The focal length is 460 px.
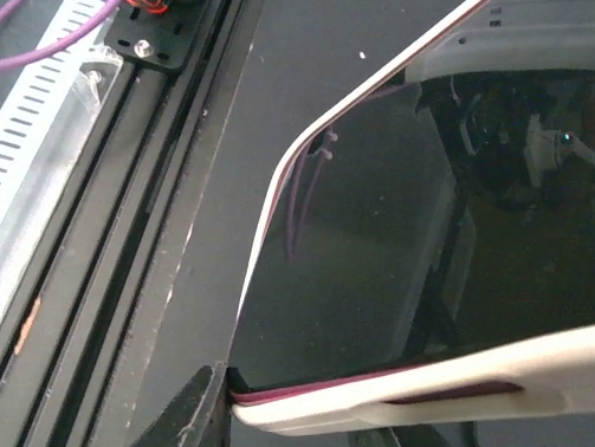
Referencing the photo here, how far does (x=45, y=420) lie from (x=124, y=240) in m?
0.133

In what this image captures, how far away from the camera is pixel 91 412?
0.302 metres

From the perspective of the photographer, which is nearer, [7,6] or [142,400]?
[142,400]

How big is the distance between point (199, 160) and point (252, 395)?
321 mm

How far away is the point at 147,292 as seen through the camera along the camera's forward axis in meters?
0.339

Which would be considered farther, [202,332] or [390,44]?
[390,44]

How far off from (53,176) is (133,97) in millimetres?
96

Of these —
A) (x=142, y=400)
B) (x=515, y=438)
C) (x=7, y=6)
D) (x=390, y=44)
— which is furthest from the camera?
(x=390, y=44)

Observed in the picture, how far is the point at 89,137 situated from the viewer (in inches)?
14.44

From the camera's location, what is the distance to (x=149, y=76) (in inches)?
15.83

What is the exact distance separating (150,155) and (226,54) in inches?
5.11

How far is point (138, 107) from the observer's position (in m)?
0.389

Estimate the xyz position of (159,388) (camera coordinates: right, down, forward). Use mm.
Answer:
(-96, 114, 314)

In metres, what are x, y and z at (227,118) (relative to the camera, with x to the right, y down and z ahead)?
(-0.062, -0.093, 0.409)

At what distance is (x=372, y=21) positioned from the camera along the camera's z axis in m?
0.496

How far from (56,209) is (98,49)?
0.493ft

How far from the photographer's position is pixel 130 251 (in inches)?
13.63

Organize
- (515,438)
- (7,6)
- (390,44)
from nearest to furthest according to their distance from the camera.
(515,438) < (7,6) < (390,44)

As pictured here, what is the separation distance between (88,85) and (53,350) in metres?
0.217

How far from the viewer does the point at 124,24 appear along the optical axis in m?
0.405

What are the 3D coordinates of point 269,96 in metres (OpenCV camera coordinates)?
(-0.027, -0.117, 0.428)

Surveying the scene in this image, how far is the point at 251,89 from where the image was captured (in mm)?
426

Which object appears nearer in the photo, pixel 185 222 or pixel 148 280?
pixel 148 280
